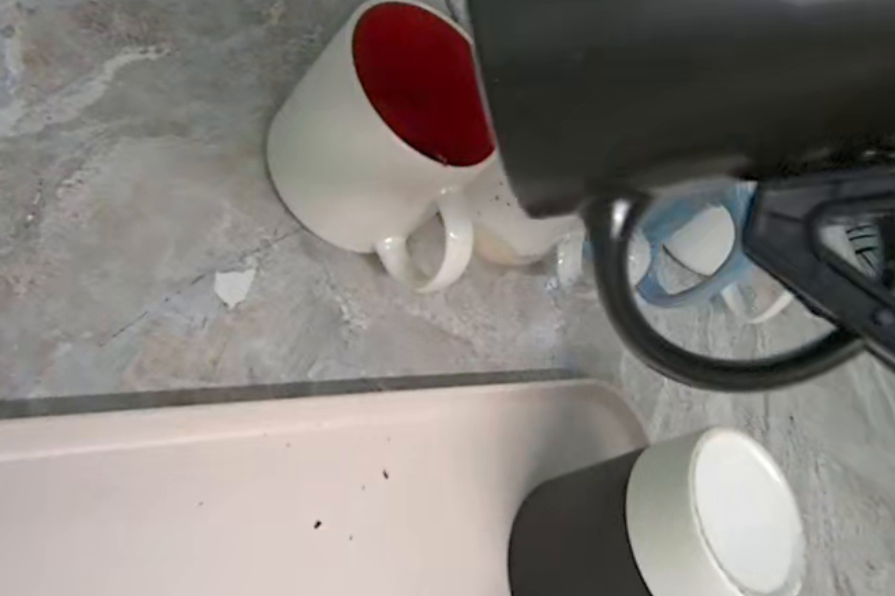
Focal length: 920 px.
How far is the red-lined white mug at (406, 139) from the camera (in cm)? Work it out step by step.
True span ≈ 8.4 cm
Edges: (300, 82), (476, 177)
Span in the image = √((476 - 300)² + (177 - 82)²) = 200 px
Distance from the camera = focal length × true span / span in the image = 920 × 8.4 / 200 = 38.6 cm
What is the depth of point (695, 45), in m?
0.171
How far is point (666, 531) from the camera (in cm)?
35.0
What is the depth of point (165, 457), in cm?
33.2
